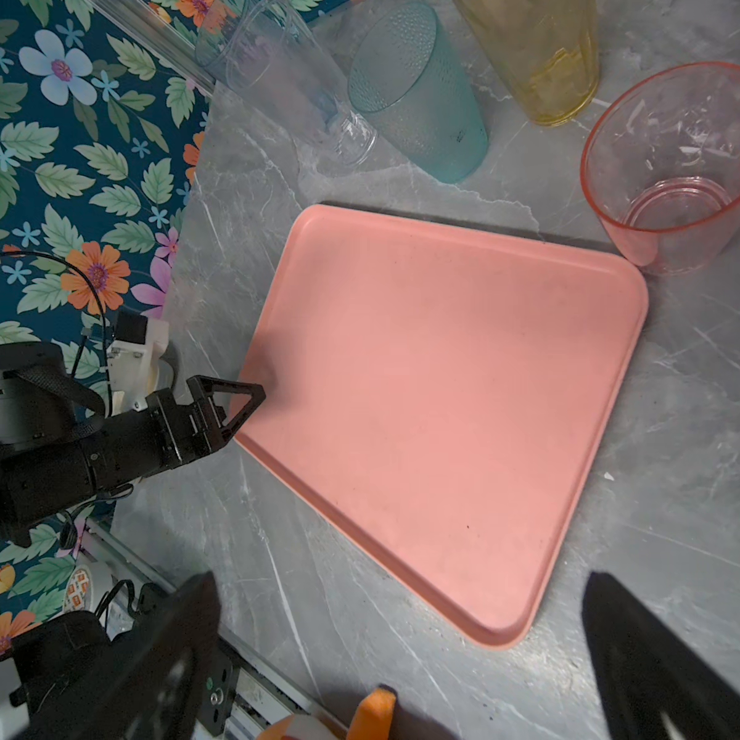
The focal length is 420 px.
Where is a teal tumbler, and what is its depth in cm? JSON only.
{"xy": [409, 83], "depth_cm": 27.6}
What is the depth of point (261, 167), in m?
0.572
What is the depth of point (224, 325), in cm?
55.3
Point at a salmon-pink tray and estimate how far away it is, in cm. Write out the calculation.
Location: (441, 345)
Edges: (366, 552), (483, 232)
Size in pixels = √((483 − 366)² + (552 − 232)²) = 341 px
Actual size ≈ 27.5 cm
Distance from the camera = focal length × actual size / size in pixels = 420 × 27.5 / 341 = 33.9 cm
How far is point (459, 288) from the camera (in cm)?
35.8
